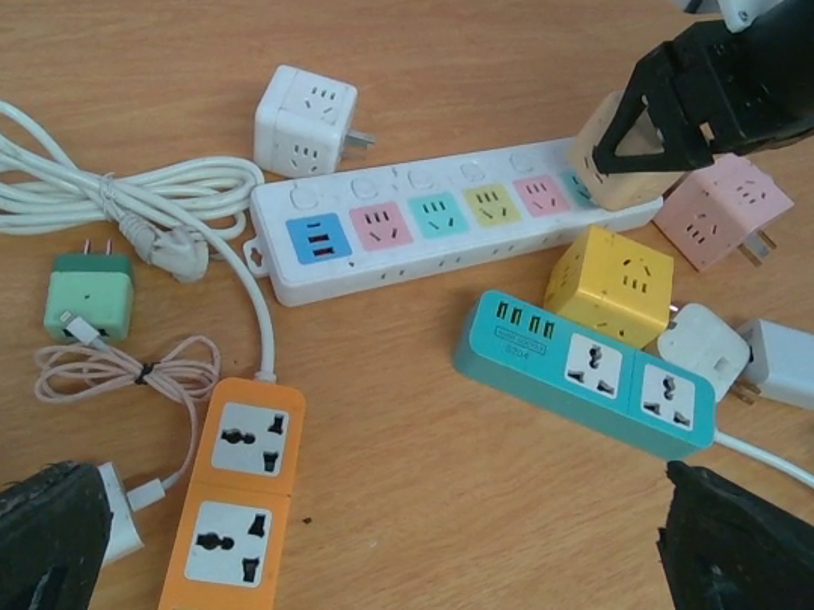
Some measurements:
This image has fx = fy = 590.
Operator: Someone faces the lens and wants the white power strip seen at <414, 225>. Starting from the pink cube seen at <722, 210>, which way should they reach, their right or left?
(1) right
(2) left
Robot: 1
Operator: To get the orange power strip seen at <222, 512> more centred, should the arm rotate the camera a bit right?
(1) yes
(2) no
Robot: 2
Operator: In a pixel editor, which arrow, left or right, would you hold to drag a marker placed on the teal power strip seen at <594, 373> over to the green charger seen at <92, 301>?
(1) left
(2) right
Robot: 1
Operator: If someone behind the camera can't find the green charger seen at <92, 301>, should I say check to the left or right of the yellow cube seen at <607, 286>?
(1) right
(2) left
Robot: 2
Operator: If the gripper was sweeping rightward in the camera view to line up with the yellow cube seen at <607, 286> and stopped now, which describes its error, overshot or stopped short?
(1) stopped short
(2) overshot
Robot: 1
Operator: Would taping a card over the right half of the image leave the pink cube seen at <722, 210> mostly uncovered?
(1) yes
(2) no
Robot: 2
